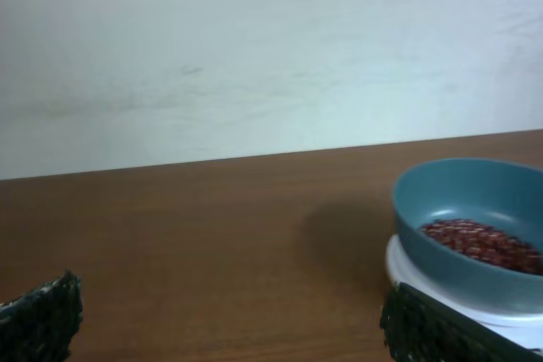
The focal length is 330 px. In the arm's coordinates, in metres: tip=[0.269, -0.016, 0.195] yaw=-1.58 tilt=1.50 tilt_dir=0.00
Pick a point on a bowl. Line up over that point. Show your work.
Bowl: pixel (479, 231)
Spot straight below the gripper: below the picture
Offset right in the picture ≈ 0.233 m
Offset up in the picture ≈ 0.200 m
Picture right, in the arm's axes = (cos(yaw), sin(yaw)) = (cos(-1.58), sin(-1.58)) = (-0.009, -1.000)
Picture up, in the arm's axes = (-sin(yaw), cos(yaw)) = (1.000, -0.009)
Move = offset right × picture right + offset up × picture up = 0.233 × (-0.009, -1.000) + 0.200 × (1.000, -0.009) = (0.198, -0.235) m
New position = tip + move = (0.269, -0.016) + (0.198, -0.235) = (0.467, -0.251) m
Length of the move = √(0.198² + (-0.235)²) = 0.307 m
Already lined up (within 0.02 m)? 0.307 ≥ 0.02, so no
